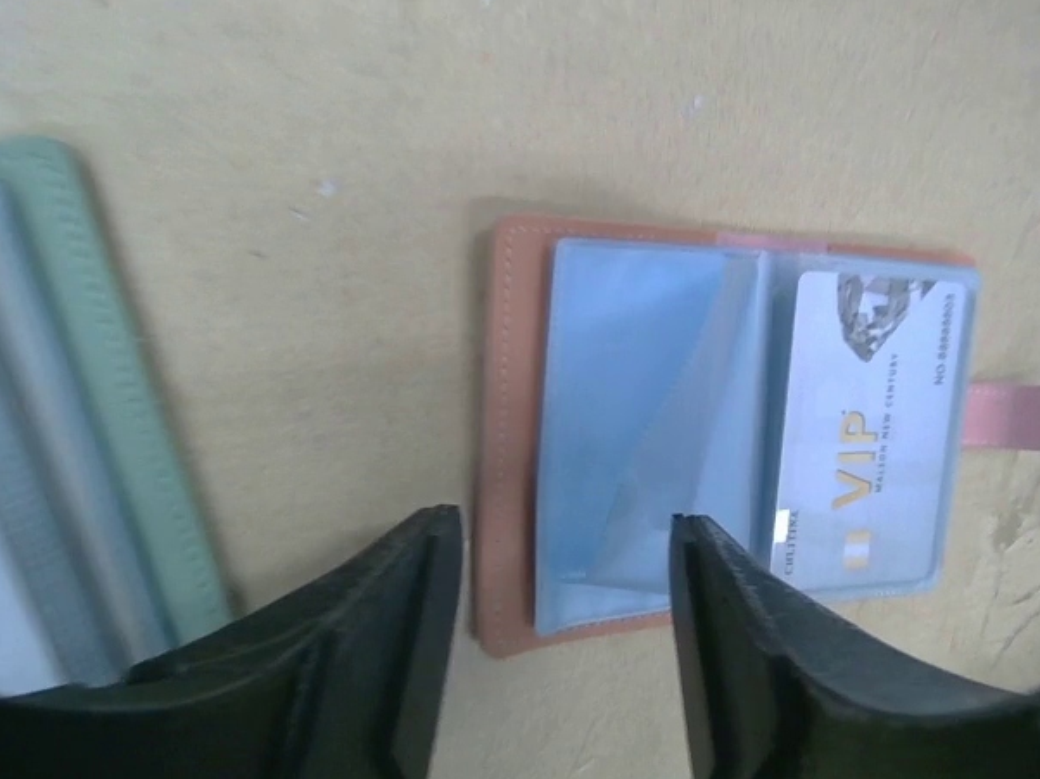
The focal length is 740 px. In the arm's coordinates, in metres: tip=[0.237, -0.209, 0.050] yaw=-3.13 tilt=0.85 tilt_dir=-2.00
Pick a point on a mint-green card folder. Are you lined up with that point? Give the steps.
Mint-green card folder: pixel (35, 418)
Going straight down, the gripper lands at: (515, 498)
Gap right in the picture ≈ -0.089 m
Gap up in the picture ≈ 0.024 m
Picture right, in the arm's axes = (cos(yaw), sin(yaw)) = (cos(-3.13), sin(-3.13)) = (-1.000, -0.012)
Picture up, in the arm's axes = (-sin(yaw), cos(yaw)) = (0.012, -1.000)
Move = gap right × picture right + gap up × picture up = -0.089 × (-1.000, -0.012) + 0.024 × (0.012, -1.000) = (0.089, -0.023) m
Goal = tip + move = (0.237, -0.209) + (0.089, -0.023) = (0.326, -0.232) m
Length of the move = √(0.089² + (-0.023)²) = 0.092 m
Lined up (within 0.02 m)? 0.092 ≥ 0.02, so no
